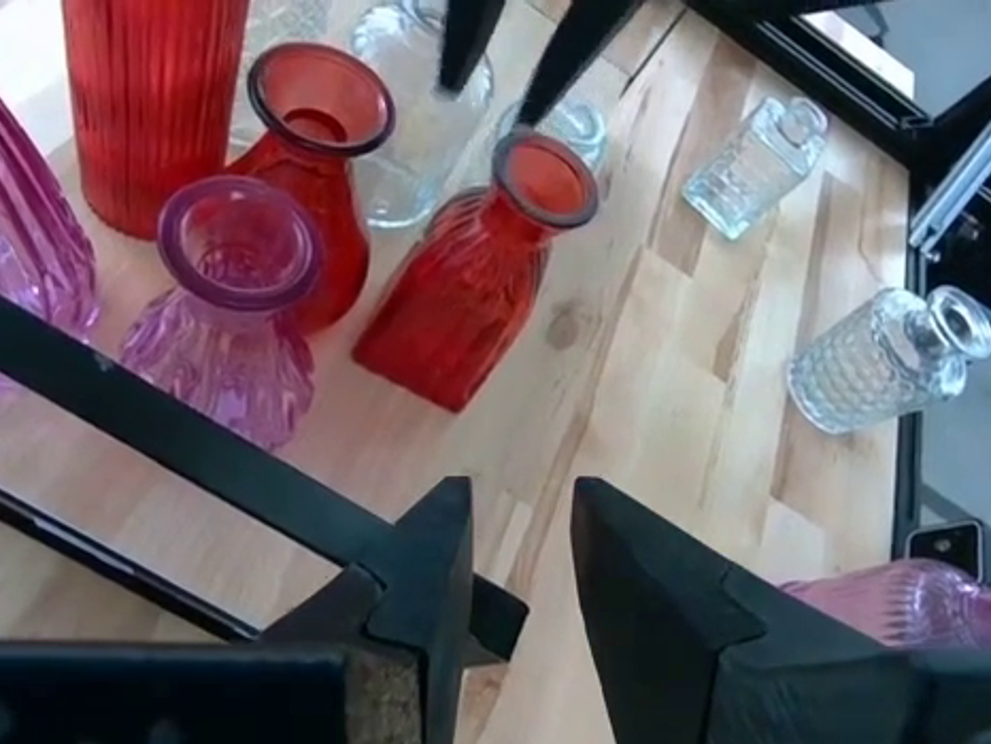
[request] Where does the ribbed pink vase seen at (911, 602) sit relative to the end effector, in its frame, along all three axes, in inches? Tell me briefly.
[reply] It's 6.9 inches right, 5.0 inches down and 5.6 inches forward.
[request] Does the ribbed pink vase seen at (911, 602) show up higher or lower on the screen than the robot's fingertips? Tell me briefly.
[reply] In the image, the ribbed pink vase seen at (911, 602) appears lower than the robot's fingertips.
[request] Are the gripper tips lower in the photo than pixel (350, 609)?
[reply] No.
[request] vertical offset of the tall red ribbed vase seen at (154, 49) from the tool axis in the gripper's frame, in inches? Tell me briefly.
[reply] You'd move 3.2 inches up.
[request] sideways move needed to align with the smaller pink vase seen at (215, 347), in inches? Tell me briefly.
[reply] Should be 3.0 inches left.
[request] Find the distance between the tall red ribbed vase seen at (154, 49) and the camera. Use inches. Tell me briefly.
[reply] It's 7.8 inches away.
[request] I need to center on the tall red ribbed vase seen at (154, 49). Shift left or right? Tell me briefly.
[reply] The answer is left.
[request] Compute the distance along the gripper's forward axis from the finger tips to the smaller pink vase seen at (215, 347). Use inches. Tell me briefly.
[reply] 3.1 inches from the fingertips.
